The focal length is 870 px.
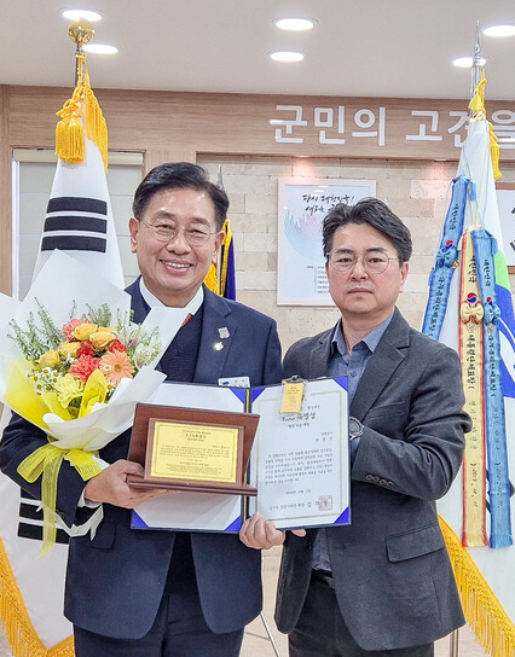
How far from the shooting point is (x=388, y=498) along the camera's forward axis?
71.2 inches

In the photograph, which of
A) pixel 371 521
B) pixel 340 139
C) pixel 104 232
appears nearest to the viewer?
pixel 371 521

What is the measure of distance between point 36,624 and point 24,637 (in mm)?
65

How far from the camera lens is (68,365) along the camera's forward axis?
5.14ft

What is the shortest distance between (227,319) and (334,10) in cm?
202

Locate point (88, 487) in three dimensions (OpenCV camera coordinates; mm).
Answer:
(-316, 298, 1620)

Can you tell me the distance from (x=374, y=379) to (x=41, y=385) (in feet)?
2.27

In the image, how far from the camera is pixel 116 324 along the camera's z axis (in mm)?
1647

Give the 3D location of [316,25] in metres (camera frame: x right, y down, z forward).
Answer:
(0.24, -1.23, 3.58)

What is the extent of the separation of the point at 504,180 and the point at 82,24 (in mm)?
3301

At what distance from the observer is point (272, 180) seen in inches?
198

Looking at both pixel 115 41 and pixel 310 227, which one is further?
pixel 310 227

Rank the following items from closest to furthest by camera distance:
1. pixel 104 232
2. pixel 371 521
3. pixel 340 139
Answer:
1. pixel 371 521
2. pixel 104 232
3. pixel 340 139

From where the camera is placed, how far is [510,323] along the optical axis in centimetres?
270

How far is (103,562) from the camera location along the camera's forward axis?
1678 mm

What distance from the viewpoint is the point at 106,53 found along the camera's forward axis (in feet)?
13.1

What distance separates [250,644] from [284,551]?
215 cm

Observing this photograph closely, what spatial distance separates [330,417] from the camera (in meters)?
1.72

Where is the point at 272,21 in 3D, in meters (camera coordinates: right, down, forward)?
(0.06, -1.23, 3.52)

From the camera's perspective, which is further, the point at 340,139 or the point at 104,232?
the point at 340,139

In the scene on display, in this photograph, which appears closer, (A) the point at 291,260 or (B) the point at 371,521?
(B) the point at 371,521

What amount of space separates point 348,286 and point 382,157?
3284 millimetres

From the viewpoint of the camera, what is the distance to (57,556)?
262 cm
